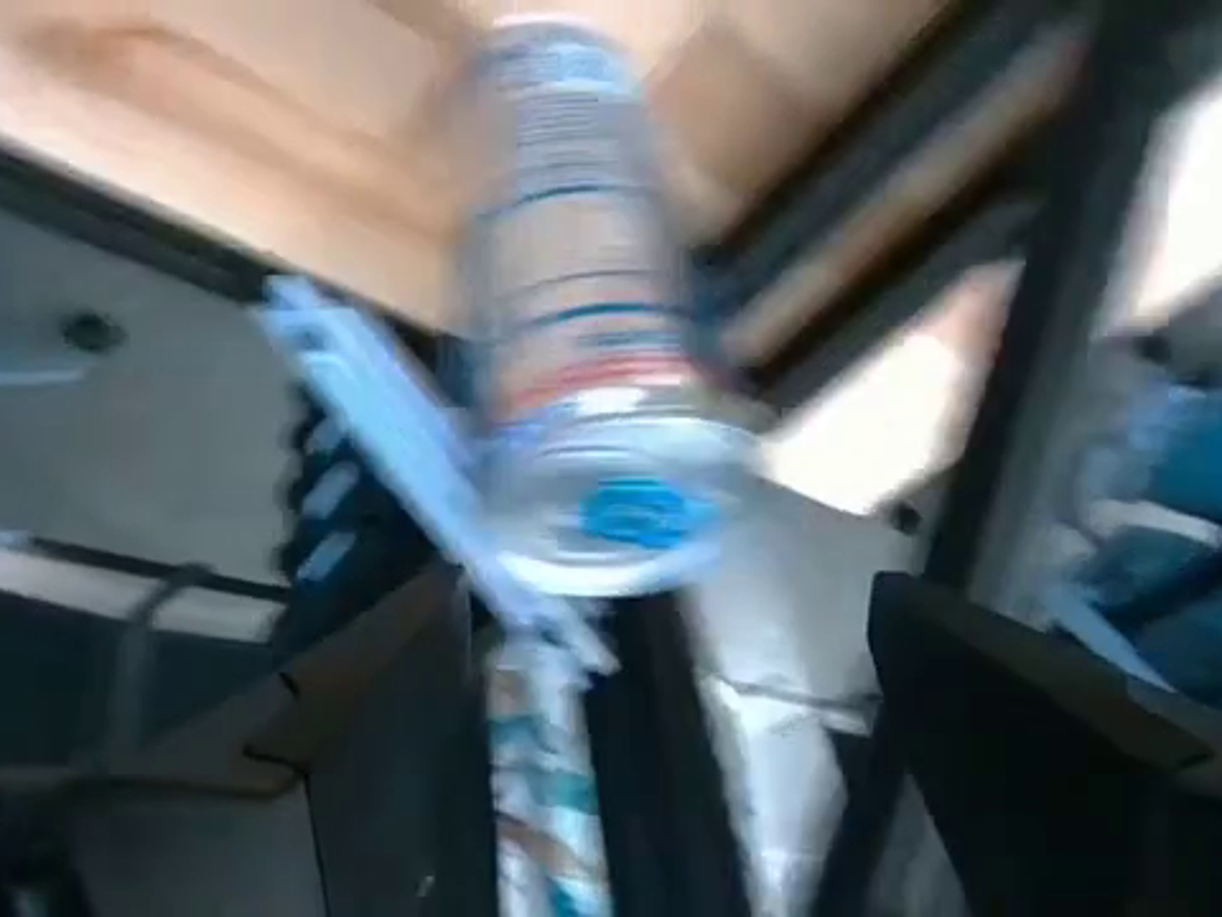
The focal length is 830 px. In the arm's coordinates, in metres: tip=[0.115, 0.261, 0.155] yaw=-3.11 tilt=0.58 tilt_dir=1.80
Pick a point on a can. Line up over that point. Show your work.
Can: pixel (586, 332)
Spot straight below the gripper: (583, 35)
Gap right in the image ≈ -0.008 m
Gap up in the image ≈ -0.008 m
Image right, in the arm's axes = (cos(yaw), sin(yaw)) = (cos(-3.11), sin(-3.11)) = (-1.000, -0.032)
Image up, in the arm's axes = (-sin(yaw), cos(yaw)) = (0.032, -1.000)
Move = gap right × image right + gap up × image up = -0.008 × (-1.000, -0.032) + (-0.008) × (0.032, -1.000) = (0.008, 0.008) m
New position = tip + move = (0.115, 0.261) + (0.008, 0.008) = (0.123, 0.269) m
Distance to move = √(0.008² + 0.008²) = 0.011 m
Lined up already (within 0.02 m)? 0.011 < 0.02, so yes
